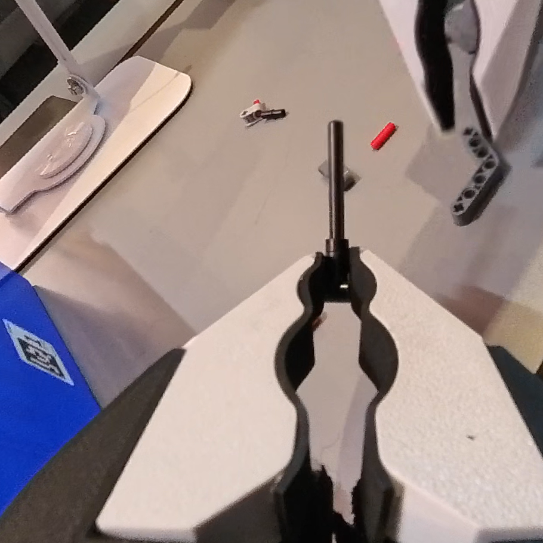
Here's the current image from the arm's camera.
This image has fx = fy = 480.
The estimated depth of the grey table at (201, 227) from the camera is 295 mm.
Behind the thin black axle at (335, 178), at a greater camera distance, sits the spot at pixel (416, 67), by 30 mm.
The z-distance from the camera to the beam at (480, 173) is 195 mm.
